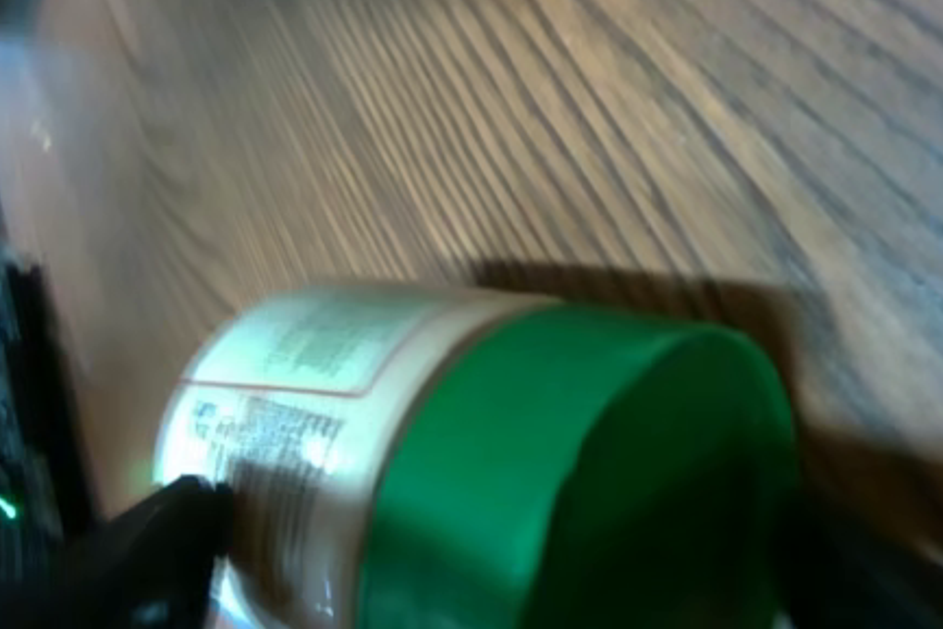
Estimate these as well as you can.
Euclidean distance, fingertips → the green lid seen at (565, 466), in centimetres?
2.6 cm from the fingertips.
